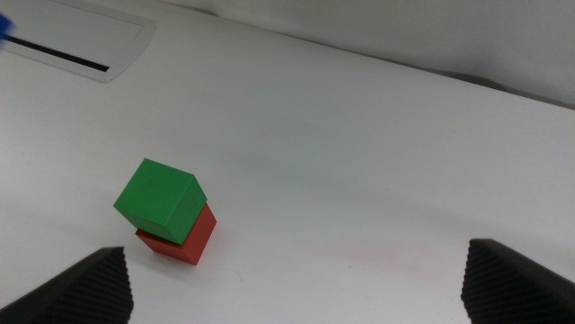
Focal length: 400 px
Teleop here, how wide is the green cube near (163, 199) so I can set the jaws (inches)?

2.7 inches

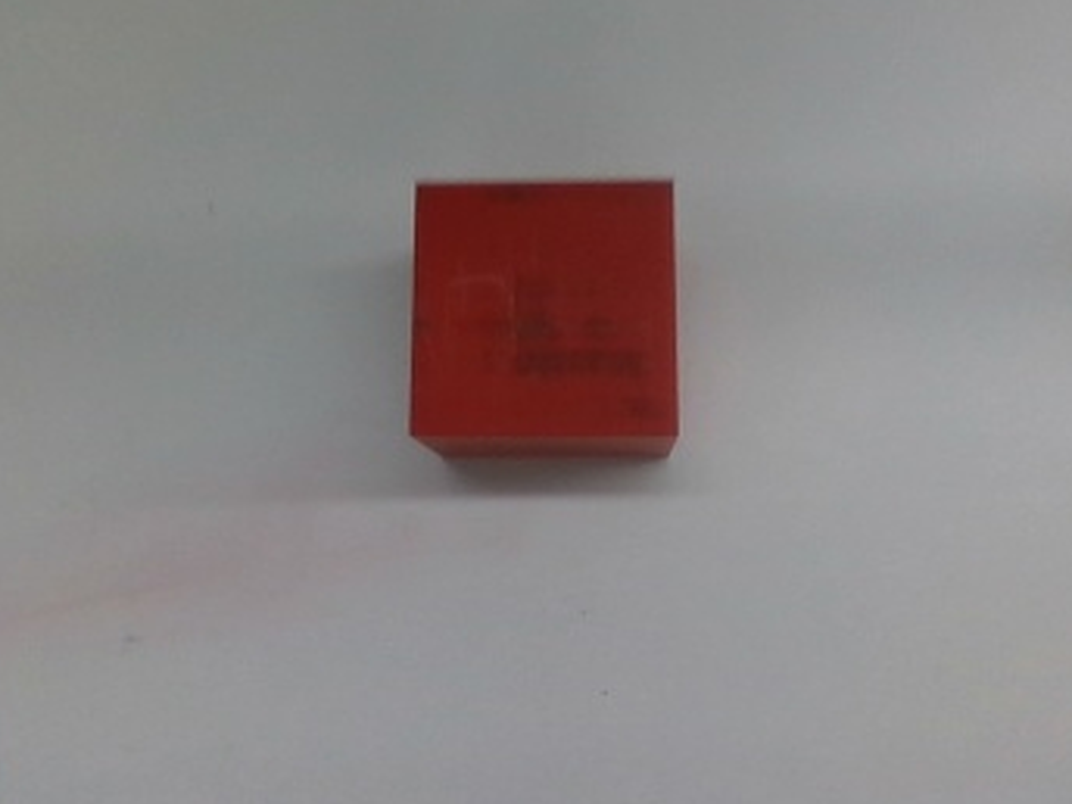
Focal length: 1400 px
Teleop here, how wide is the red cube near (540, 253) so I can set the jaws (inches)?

1.9 inches

